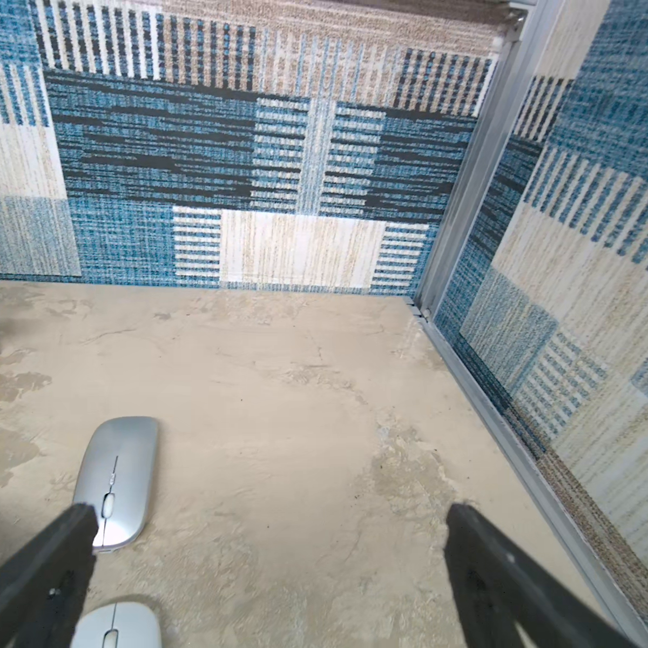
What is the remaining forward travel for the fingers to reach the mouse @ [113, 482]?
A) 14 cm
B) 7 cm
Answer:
A
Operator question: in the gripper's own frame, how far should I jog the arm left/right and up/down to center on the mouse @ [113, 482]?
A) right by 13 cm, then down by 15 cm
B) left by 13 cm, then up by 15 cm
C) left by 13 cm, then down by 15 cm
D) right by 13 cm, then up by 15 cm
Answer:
C
